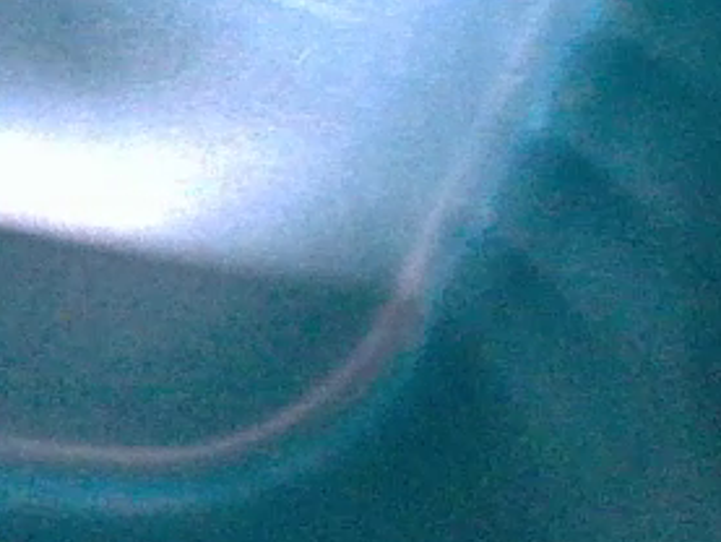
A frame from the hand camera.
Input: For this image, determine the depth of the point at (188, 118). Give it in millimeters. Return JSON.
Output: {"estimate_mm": 125}
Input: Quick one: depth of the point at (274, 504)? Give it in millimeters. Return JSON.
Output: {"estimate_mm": 146}
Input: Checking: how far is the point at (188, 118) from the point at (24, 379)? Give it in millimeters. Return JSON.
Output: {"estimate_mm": 41}
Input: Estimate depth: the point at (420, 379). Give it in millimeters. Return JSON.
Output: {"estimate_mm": 145}
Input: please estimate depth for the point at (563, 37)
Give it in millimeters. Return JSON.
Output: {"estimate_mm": 130}
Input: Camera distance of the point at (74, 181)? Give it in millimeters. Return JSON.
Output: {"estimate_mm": 125}
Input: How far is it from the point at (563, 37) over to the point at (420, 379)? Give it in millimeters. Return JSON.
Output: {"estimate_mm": 51}
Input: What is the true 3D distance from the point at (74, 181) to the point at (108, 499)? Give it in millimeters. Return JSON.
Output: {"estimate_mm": 46}
